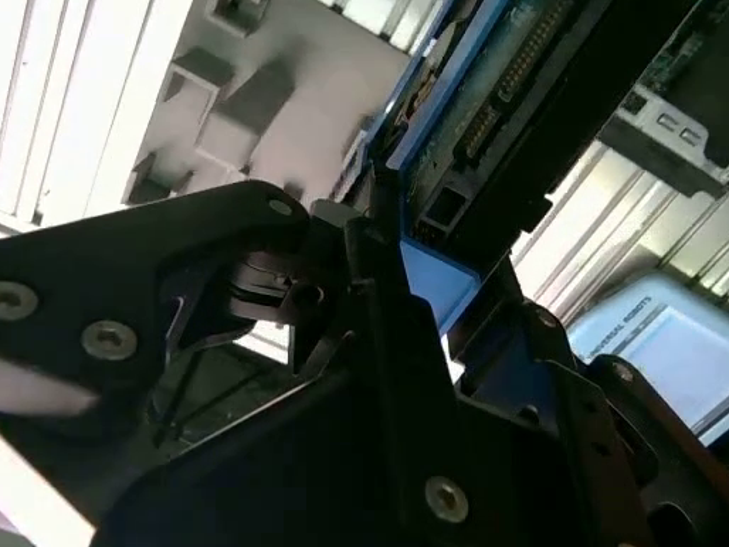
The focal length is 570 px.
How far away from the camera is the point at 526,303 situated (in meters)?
0.12

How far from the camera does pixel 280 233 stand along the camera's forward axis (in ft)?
0.34

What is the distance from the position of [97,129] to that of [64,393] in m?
0.47

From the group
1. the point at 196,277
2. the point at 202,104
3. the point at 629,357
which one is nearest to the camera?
the point at 196,277

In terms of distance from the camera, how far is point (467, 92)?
0.13 m

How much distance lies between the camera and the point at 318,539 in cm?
6.2

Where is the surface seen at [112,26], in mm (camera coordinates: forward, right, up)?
(426, -189, 187)

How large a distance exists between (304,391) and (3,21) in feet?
1.59

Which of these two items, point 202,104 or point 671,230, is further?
point 671,230

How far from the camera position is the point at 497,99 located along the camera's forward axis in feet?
0.38

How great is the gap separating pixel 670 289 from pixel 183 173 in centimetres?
43.0

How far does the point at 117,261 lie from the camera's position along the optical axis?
0.08 meters

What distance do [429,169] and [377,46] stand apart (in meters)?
0.32

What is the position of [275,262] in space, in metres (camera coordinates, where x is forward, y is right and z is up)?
(0.105, -0.016, 0.002)

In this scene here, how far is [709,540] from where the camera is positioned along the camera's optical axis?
8.8 cm

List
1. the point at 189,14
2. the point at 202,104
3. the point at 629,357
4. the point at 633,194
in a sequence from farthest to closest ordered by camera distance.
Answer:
the point at 629,357, the point at 633,194, the point at 202,104, the point at 189,14

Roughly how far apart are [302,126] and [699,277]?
390 mm

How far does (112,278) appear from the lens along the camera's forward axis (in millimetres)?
77

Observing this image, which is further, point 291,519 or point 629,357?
point 629,357

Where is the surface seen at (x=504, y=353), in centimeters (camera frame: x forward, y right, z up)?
(11.8, 2.9, -1.7)

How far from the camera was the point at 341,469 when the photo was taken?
0.231 feet

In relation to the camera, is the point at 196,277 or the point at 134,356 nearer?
the point at 134,356

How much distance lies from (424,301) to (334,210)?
0.121ft
